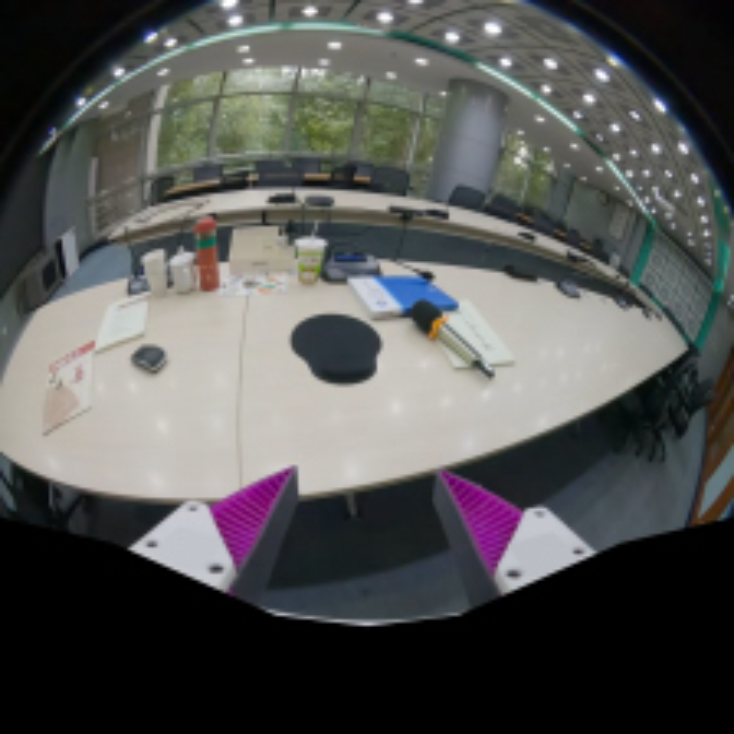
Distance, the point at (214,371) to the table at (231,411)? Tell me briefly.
roughly 11.4 centimeters
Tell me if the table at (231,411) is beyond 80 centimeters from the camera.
no
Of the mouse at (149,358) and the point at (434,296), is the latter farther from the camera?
yes
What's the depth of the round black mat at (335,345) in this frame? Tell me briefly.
64.0 centimeters from the camera.
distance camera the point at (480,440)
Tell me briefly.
Looks like 50.6 centimeters.
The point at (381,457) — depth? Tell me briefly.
It's roughly 45.4 centimeters from the lens.
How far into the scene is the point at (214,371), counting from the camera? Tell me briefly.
Somewhere near 52.8 centimeters.
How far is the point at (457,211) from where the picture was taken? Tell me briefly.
Estimated at 255.5 centimeters.
